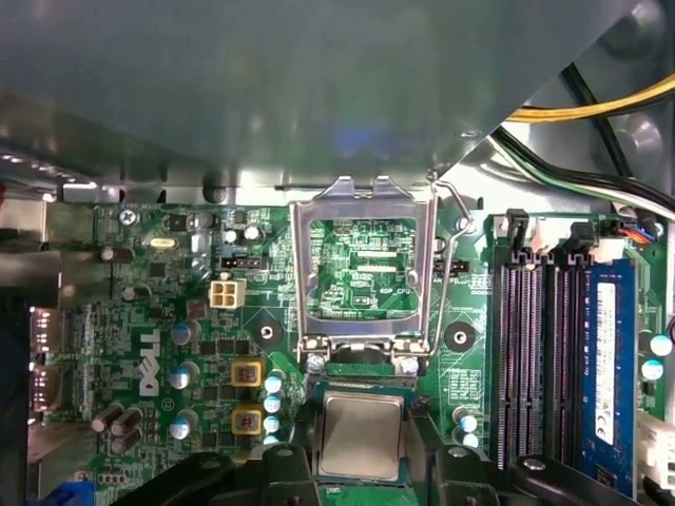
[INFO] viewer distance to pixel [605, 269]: 14 cm.
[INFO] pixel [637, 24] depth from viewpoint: 17 cm.
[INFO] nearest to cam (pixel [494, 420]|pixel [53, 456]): Pixel [53, 456].
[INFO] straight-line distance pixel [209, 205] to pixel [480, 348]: 12 cm.
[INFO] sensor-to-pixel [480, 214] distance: 16 cm.
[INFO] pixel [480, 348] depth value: 16 cm.
